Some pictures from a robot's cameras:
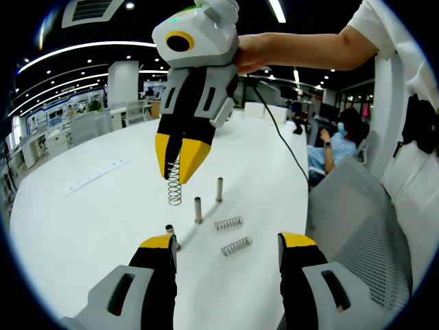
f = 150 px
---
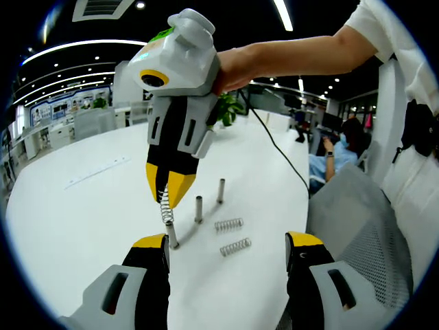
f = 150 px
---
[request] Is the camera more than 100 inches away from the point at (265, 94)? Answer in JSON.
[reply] {"answer": true}
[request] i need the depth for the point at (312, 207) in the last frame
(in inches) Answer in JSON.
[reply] {"answer_in": 13.1}
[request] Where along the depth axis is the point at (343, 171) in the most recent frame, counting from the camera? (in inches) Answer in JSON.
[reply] {"answer_in": 11.1}
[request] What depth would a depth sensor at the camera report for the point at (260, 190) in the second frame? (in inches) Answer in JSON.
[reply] {"answer_in": 15.3}
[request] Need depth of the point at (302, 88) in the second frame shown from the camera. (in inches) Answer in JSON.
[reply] {"answer_in": 194.2}
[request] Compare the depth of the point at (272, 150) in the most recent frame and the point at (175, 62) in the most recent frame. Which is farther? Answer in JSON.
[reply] {"answer": "point at (272, 150) in the most recent frame"}
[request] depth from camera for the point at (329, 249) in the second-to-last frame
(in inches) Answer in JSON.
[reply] {"answer_in": 7.6}
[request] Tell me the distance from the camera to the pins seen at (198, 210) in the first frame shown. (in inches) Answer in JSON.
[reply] {"answer_in": 9.8}
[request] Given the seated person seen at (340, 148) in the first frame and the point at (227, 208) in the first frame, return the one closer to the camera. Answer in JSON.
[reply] {"answer": "point at (227, 208) in the first frame"}
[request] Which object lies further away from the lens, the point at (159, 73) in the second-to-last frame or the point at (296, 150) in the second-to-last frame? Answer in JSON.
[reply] {"answer": "point at (159, 73) in the second-to-last frame"}
